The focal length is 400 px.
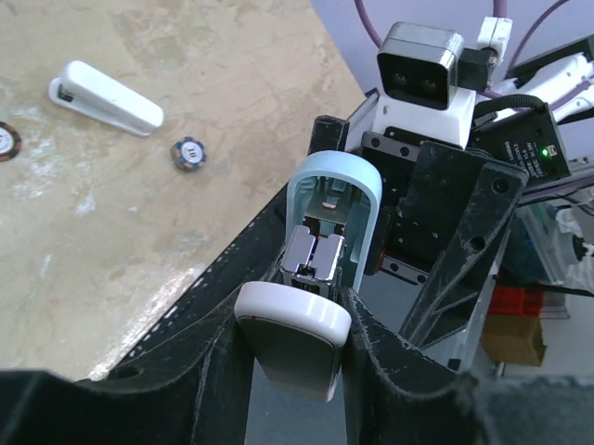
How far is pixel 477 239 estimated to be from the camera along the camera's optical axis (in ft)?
0.673

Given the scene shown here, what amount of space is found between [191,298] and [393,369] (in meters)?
0.429

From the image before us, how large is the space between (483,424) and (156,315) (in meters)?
0.457

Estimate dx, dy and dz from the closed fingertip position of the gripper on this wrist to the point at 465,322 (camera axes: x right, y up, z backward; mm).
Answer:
(100, -34, -82)

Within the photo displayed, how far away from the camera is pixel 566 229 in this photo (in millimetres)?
1313

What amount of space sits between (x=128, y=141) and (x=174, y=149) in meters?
0.050

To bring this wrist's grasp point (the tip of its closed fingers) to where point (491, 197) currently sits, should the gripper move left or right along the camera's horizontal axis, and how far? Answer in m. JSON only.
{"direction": "right", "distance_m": 0.100}

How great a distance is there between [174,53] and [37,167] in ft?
0.752

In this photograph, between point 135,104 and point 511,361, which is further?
point 511,361

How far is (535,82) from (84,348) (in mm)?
539

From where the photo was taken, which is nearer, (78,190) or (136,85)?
(78,190)

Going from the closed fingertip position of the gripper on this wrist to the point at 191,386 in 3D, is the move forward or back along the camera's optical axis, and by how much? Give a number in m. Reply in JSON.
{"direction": "back", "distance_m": 0.079}

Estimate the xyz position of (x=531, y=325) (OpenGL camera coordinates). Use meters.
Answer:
(1.608, -0.710, -2.624)

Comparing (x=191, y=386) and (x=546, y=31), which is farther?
(x=546, y=31)

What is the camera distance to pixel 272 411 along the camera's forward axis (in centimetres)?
49.9

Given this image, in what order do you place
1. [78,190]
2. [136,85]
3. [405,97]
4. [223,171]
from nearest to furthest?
[405,97], [78,190], [136,85], [223,171]

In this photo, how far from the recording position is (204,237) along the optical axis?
50.3cm

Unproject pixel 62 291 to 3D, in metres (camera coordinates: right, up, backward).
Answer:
(-0.224, -0.066, -0.392)

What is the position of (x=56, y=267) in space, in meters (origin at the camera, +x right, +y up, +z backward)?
(-0.231, -0.043, -0.393)

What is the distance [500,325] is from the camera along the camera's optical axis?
2.710 metres

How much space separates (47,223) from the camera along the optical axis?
0.396 meters

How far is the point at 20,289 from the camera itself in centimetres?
37.2

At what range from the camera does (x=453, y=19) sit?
667mm

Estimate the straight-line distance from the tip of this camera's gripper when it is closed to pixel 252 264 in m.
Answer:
0.396

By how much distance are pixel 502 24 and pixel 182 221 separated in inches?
15.34

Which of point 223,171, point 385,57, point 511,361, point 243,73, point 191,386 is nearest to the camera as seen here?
point 191,386

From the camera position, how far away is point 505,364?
2.803m
